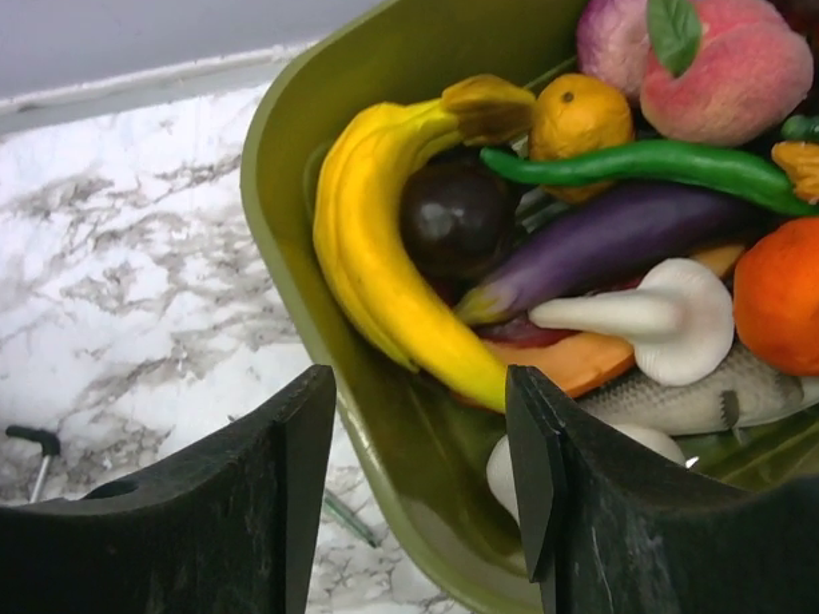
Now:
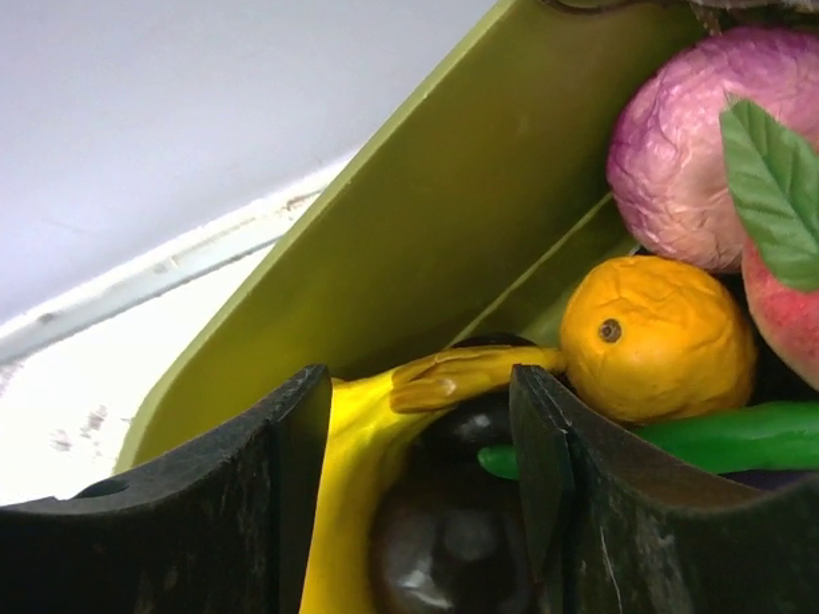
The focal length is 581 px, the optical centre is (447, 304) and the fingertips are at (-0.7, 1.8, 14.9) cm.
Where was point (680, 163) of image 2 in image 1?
[620, 22]
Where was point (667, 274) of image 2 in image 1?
[600, 82]
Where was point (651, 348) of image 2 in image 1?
[587, 107]
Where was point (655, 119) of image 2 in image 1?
out of view
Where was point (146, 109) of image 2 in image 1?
out of view
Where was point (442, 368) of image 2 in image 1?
[479, 84]
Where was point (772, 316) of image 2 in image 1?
[651, 92]
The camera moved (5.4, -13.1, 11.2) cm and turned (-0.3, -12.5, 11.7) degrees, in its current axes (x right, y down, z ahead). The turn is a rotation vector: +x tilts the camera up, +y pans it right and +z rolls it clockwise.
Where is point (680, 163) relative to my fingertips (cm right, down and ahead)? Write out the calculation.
In image 1: (620, 22)
Lens distortion: small
With the camera's turn undone = (620, 22) rotated by (0.3, 12.5, -11.7) degrees = (700, -51)
Shift in y = -51 - 163 = -214 px
Pixels from centre = -51 - 304 = -355 px
Depth = (focal length * move down - pixels from centre * move ahead) / shift = (581 * (-13.1) - (-355) * 11.2) / (-214) = (-7611.1 - (-3976)) / (-214) = -3635.1 / (-214) = 17.0 cm
Right of the camera = (x - centre x) * depth / focal length = (680 - 447) * 17.0 / 581 = 6.8 cm
Down from the camera = (y - centre y) * depth / focal length = (163 - 304) * 17.0 / 581 = -4.1 cm
From the fingertips = (right, down, depth) - fingertips = (6.8, -4.1, 17.0) - (-0.7, 1.8, 14.9) = (7.5, -5.9, 2.1) cm
Between the fingers? no
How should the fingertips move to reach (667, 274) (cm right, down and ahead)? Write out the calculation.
In image 1: (600, 82)
Lens distortion: small
With the camera's turn undone = (600, 82) rotated by (0.3, 12.5, -11.7) degrees = (691, 19)
Shift in y = 19 - 274 = -255 px
Pixels from centre = 19 - 304 = -285 px
Depth = (focal length * move down - pixels from centre * move ahead) / shift = (581 * (-13.1) - (-285) * 11.2) / (-255) = (-7611.1 - (-3192)) / (-255) = -4419.1 / (-255) = 17.3 cm
Right of the camera = (x - centre x) * depth / focal length = (667 - 447) * 17.3 / 581 = 6.6 cm
Down from the camera = (y - centre y) * depth / focal length = (274 - 304) * 17.3 / 581 = -0.9 cm
From the fingertips = (right, down, depth) - fingertips = (6.6, -0.9, 17.3) - (-0.7, 1.8, 14.9) = (7.3, -2.7, 2.4) cm
Between the fingers? no
